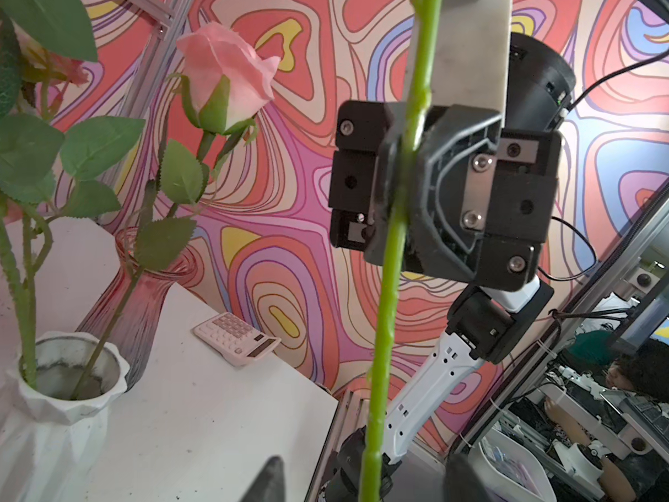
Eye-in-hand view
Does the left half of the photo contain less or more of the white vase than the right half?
more
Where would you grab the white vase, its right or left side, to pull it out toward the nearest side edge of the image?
left
